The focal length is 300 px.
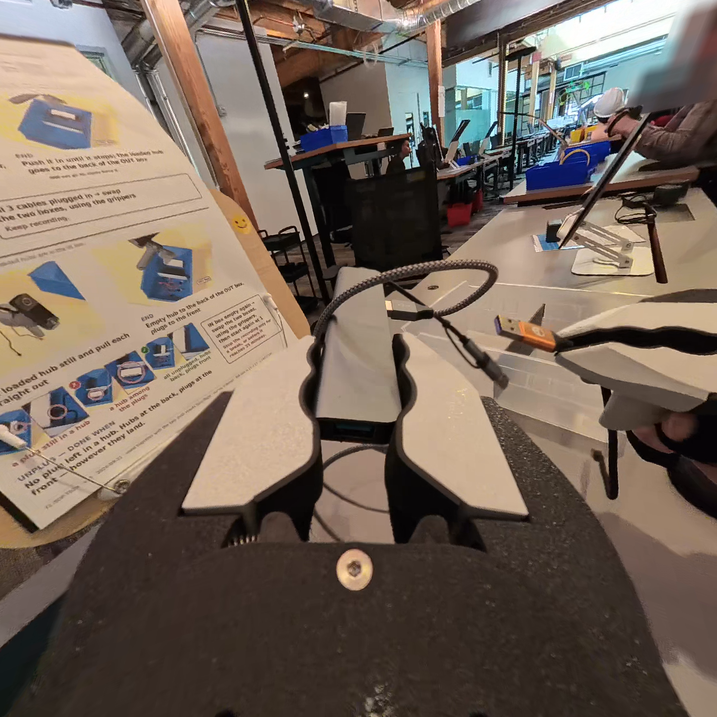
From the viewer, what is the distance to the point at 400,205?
1.55 m

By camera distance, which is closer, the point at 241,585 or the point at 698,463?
the point at 241,585

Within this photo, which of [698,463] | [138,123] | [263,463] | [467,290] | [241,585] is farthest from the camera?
[467,290]

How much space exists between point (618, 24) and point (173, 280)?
7438 mm

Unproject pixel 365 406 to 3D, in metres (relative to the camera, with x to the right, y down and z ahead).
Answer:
(0.002, 0.015, 0.094)

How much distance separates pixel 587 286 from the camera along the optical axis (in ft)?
2.46

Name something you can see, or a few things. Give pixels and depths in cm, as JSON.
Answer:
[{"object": "tabletop", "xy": [543, 271], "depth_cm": 87.4}, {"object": "grey hub", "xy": [359, 345], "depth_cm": 12.0}]

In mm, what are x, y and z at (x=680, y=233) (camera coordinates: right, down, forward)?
(970, -376, 907)

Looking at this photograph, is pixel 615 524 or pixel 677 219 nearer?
pixel 615 524

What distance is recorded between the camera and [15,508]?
0.22 meters

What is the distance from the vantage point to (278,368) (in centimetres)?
10.4

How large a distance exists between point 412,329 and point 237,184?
285.6 cm

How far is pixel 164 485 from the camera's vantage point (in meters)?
0.07

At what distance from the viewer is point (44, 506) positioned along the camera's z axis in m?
0.22

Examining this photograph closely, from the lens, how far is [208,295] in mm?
331

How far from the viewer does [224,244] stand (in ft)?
1.15

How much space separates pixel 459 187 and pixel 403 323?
4.67 meters

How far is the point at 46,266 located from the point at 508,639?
0.36m
